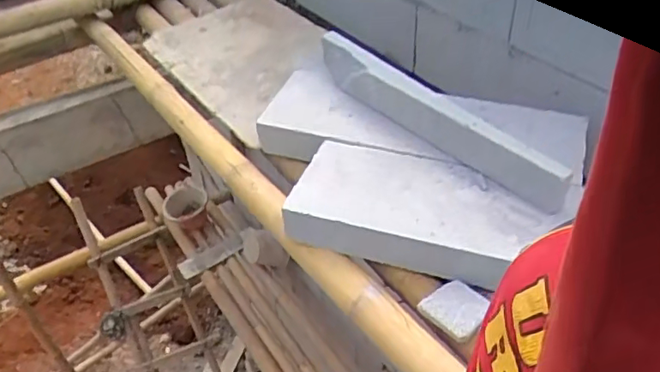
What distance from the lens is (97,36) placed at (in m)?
1.792

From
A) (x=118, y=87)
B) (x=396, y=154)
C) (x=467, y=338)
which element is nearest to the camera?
(x=467, y=338)

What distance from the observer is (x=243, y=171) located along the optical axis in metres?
1.142

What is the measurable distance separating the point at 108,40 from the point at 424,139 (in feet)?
3.659

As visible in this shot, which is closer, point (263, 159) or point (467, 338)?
point (467, 338)

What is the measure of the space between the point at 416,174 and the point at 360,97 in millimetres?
236

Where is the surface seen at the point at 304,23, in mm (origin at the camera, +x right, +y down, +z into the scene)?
(-76, -487, 1728)

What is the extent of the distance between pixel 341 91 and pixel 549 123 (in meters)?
0.412

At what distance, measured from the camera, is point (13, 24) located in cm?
175.0

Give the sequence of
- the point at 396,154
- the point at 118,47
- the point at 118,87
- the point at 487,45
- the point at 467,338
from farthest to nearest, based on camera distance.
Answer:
the point at 118,87 > the point at 118,47 > the point at 487,45 > the point at 396,154 > the point at 467,338

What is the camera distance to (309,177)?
3.273 ft

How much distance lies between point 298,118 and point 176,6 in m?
0.924

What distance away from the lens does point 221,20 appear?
5.925 ft

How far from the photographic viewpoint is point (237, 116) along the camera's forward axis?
4.118ft

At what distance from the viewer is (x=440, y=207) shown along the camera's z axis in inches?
36.14

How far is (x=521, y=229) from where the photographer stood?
0.878m

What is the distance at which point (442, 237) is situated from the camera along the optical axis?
87.7 centimetres

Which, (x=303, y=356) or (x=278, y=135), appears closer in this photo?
(x=278, y=135)

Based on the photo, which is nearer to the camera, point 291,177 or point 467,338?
point 467,338

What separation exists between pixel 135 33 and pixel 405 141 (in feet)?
3.900

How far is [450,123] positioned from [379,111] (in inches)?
6.60

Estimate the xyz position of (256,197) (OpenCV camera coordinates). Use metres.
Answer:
(-0.146, 0.023, 1.150)

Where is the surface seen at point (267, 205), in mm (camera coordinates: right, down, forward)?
(-122, 38, 1133)
